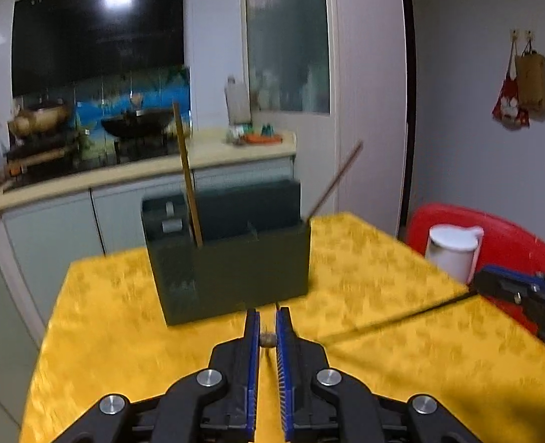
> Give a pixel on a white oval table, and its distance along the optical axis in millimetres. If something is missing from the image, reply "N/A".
N/A
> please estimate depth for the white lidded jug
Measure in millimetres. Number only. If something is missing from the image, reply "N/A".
630
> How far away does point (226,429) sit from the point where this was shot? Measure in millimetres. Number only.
59
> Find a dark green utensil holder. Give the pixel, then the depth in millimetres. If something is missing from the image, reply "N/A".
(234,272), 381 mm
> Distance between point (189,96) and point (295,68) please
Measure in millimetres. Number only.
628
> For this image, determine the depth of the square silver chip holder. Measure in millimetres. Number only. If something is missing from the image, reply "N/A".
N/A
